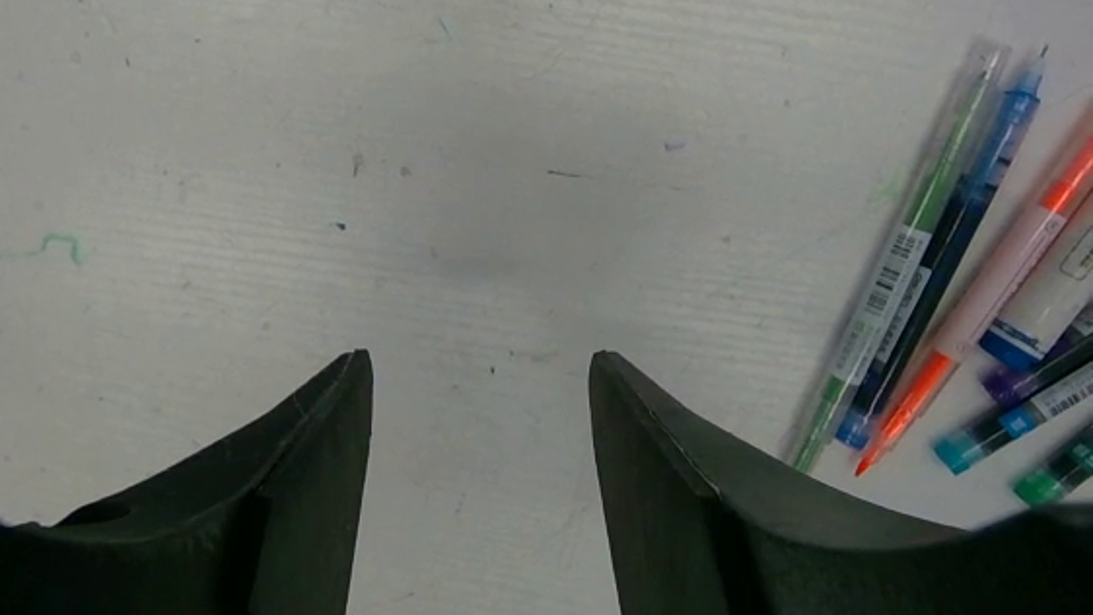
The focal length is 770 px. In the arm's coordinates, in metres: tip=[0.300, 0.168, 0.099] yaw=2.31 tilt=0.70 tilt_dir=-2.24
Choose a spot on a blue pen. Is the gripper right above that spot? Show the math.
Blue pen: at (973, 195)
Where the gripper would land: (521, 246)
Offset right in the picture ~ 0.126 m
Offset up in the picture ~ 0.019 m
Picture right, in the arm's axes = (cos(yaw), sin(yaw)) = (cos(2.31), sin(2.31)) = (-0.674, 0.739)
Picture up, in the arm's axes = (-sin(yaw), cos(yaw)) = (-0.739, -0.674)
Move = offset right * picture right + offset up * picture up = 0.126 * (-0.674, 0.739) + 0.019 * (-0.739, -0.674) = (-0.099, 0.080) m
Goal = tip + move = (0.300, 0.168) + (-0.099, 0.080) = (0.201, 0.248) m
Distance to move = sqrt((-0.099)**2 + 0.080**2) = 0.127 m
Lined up (within 0.02 m)? 0.127 >= 0.02, so no
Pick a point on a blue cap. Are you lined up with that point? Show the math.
Blue cap: at (957, 452)
Where the gripper would land: (521, 246)
Offset right in the picture ~ 0.131 m
Offset up in the picture ~ -0.058 m
Picture right, in the arm's axes = (cos(yaw), sin(yaw)) = (cos(2.31), sin(2.31)) = (-0.674, 0.739)
Picture up, in the arm's axes = (-sin(yaw), cos(yaw)) = (-0.739, -0.674)
Move = offset right * picture right + offset up * picture up = 0.131 * (-0.674, 0.739) + (-0.058) * (-0.739, -0.674) = (-0.045, 0.136) m
Goal = tip + move = (0.300, 0.168) + (-0.045, 0.136) = (0.255, 0.304) m
Distance to move = sqrt((-0.045)**2 + 0.136**2) = 0.143 m
Lined up (within 0.02 m)? 0.143 >= 0.02, so no
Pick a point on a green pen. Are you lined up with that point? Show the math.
Green pen: at (979, 88)
Where the gripper would land: (521, 246)
Offset right in the picture ~ 0.126 m
Offset up in the picture ~ 0.048 m
Picture right, in the arm's axes = (cos(yaw), sin(yaw)) = (cos(2.31), sin(2.31)) = (-0.674, 0.739)
Picture up, in the arm's axes = (-sin(yaw), cos(yaw)) = (-0.739, -0.674)
Move = offset right * picture right + offset up * picture up = 0.126 * (-0.674, 0.739) + 0.048 * (-0.739, -0.674) = (-0.120, 0.061) m
Goal = tip + move = (0.300, 0.168) + (-0.120, 0.061) = (0.180, 0.229) m
Distance to move = sqrt((-0.120)**2 + 0.061**2) = 0.135 m
Lined up (within 0.02 m)? 0.135 >= 0.02, so no
